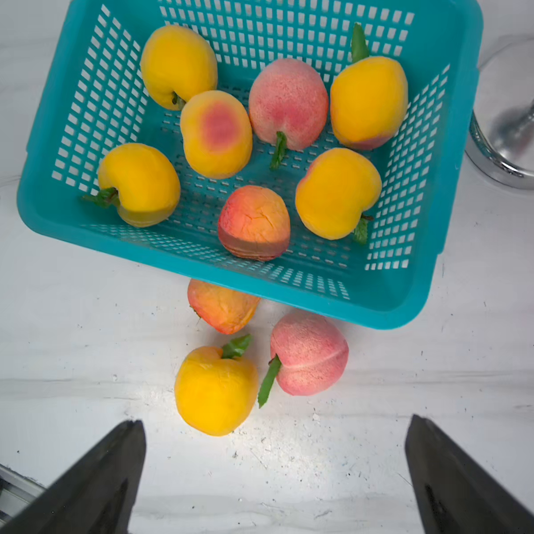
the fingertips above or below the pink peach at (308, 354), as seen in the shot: below
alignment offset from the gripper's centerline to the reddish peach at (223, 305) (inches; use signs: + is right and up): [-1.9, -2.6]
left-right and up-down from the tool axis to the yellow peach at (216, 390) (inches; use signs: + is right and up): [-2.1, -4.9]
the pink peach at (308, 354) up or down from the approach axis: down
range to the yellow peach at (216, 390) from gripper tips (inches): 7.4
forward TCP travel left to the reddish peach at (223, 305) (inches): 6.7
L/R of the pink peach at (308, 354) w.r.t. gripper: right
